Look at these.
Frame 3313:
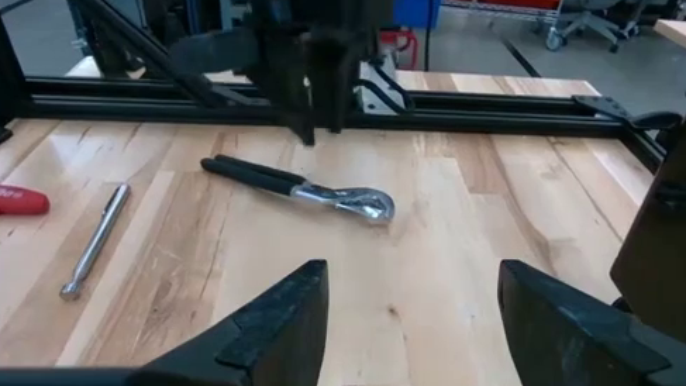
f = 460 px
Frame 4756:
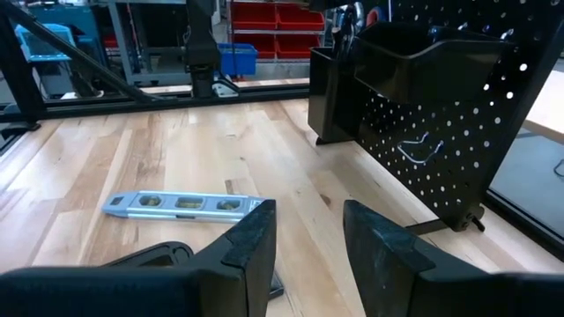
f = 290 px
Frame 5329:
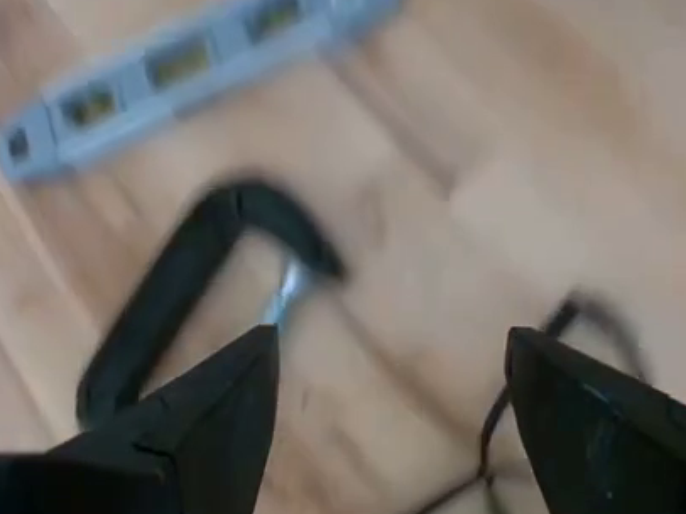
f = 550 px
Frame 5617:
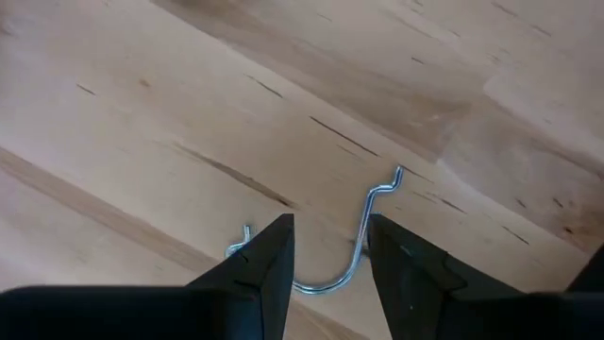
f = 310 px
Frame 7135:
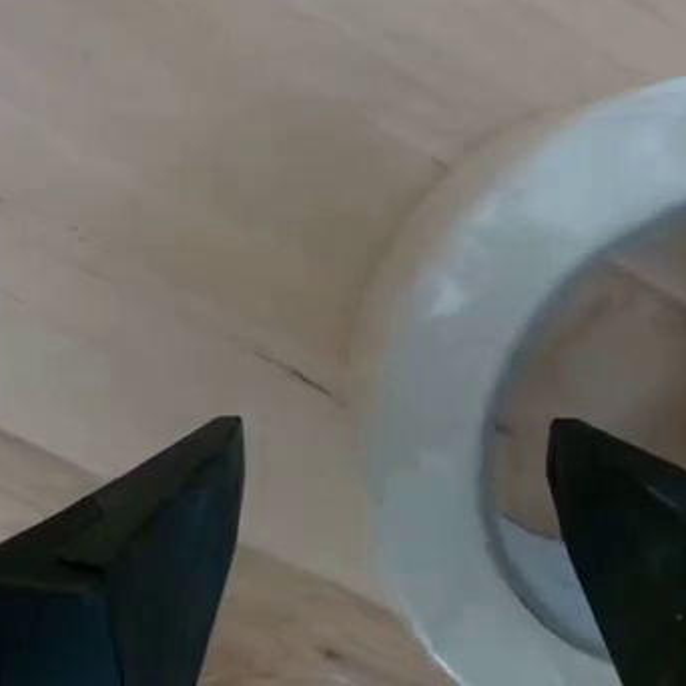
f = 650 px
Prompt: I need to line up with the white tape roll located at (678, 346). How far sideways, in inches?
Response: 2.4 in right

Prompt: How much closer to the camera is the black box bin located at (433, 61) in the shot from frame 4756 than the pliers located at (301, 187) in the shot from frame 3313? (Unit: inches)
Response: 7.5 in

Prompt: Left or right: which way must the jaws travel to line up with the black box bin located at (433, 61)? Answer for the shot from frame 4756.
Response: Right

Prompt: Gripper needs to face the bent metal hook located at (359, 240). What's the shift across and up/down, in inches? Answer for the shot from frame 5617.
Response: 0.6 in right and 0.9 in down

